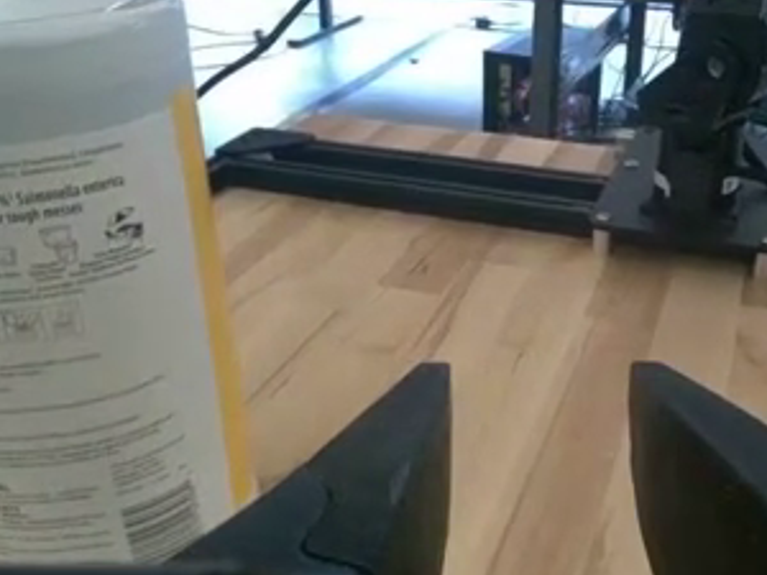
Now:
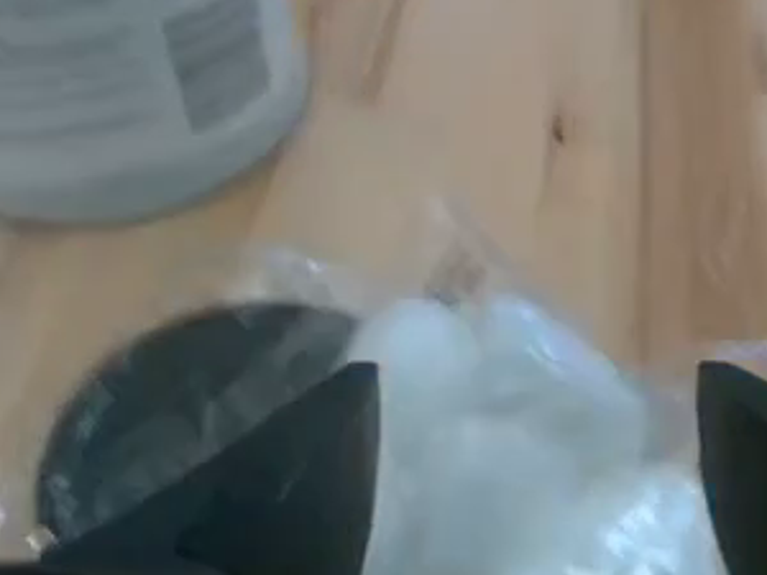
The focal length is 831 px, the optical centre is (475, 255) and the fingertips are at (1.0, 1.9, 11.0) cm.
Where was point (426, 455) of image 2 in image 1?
out of view
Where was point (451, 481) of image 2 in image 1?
out of view
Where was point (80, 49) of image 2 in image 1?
[70, 523]
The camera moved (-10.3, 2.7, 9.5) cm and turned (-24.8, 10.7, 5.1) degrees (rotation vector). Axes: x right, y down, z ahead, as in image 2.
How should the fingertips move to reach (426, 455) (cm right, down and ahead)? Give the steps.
In image 1: out of view, so can't triangulate
Estimated depth ≈ 15.9 cm
Right of the camera = (x - centre x) × depth / focal length = (426 - 475) × 15.9 / 831 = -0.9 cm
Down from the camera = (y - centre y) × depth / focal length = (455 - 255) × 15.9 / 831 = 3.8 cm
From the fingertips = (right, down, depth) - fingertips = (-0.9, 3.8, 15.9) - (1.0, 1.9, 11.0) = (-1.9, 1.9, 4.9) cm
Between the fingers? no
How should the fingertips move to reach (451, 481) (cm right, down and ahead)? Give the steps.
In image 1: out of view, so can't triangulate
Estimated depth ≈ 15.7 cm
Right of the camera = (x - centre x) × depth / focal length = (451 - 475) × 15.7 / 831 = -0.5 cm
Down from the camera = (y - centre y) × depth / focal length = (481 - 255) × 15.7 / 831 = 4.3 cm
From the fingertips = (right, down, depth) - fingertips = (-0.5, 4.3, 15.7) - (1.0, 1.9, 11.0) = (-1.5, 2.4, 4.7) cm
Between the fingers? no
